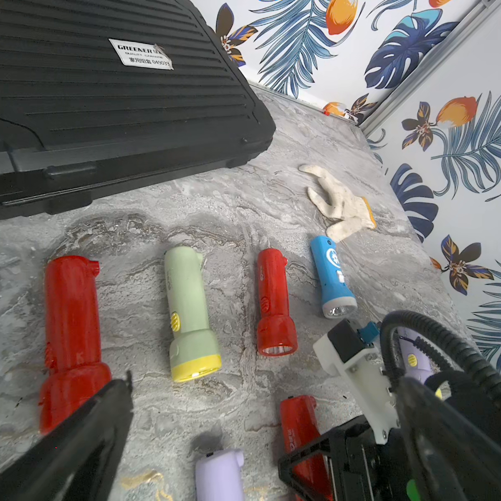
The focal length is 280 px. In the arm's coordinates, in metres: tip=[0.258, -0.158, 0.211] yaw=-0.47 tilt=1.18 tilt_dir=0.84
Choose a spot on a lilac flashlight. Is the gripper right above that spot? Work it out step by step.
Lilac flashlight: at (219, 484)
Going straight down, the gripper lands at: (135, 432)
Error right in the image ~ 0.067 m
Error up in the image ~ -0.032 m
Image right, in the arm's axes = (cos(yaw), sin(yaw)) = (cos(-0.47), sin(-0.47)) = (0.892, -0.453)
Image up, in the arm's axes = (-sin(yaw), cos(yaw)) = (0.453, 0.892)
Move = error right * image right + error up * image up = 0.067 * (0.892, -0.453) + (-0.032) * (0.453, 0.892) = (0.045, -0.059) m
Goal = tip + move = (0.258, -0.158) + (0.045, -0.059) = (0.303, -0.217) m
Distance to move = sqrt(0.045**2 + (-0.059)**2) = 0.074 m
Lined up (within 0.02 m)? 0.074 >= 0.02, so no
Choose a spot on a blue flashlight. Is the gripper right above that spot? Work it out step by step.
Blue flashlight: at (339, 303)
Going straight down, the gripper lands at: (135, 432)
Error right in the image ~ 0.216 m
Error up in the image ~ 0.141 m
Image right, in the arm's axes = (cos(yaw), sin(yaw)) = (cos(-0.47), sin(-0.47)) = (0.892, -0.453)
Image up, in the arm's axes = (-sin(yaw), cos(yaw)) = (0.453, 0.892)
Move = error right * image right + error up * image up = 0.216 * (0.892, -0.453) + 0.141 * (0.453, 0.892) = (0.257, 0.028) m
Goal = tip + move = (0.258, -0.158) + (0.257, 0.028) = (0.515, -0.130) m
Distance to move = sqrt(0.257**2 + 0.028**2) = 0.259 m
Lined up (within 0.02 m)? 0.259 >= 0.02, so no
